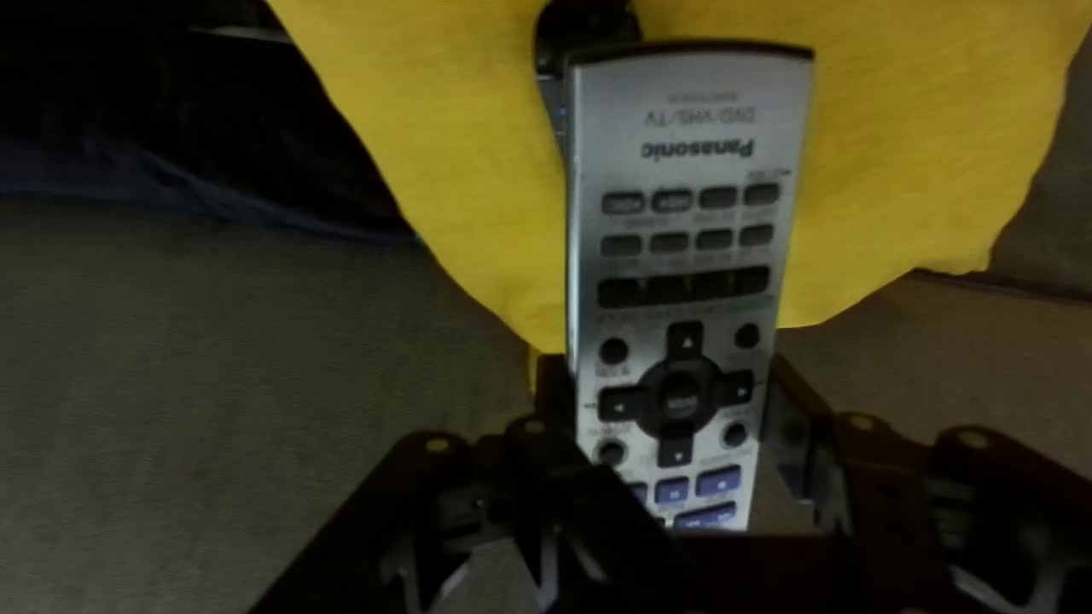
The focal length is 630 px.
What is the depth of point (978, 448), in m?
0.11
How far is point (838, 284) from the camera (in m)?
0.37
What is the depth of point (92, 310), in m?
0.52
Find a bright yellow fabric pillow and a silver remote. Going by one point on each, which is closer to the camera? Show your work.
Bright yellow fabric pillow: at (942, 69), depth ~ 28.7 cm
Silver remote: at (688, 109), depth ~ 12.5 cm
Depths: 12.5 < 28.7
Closer to the camera: silver remote
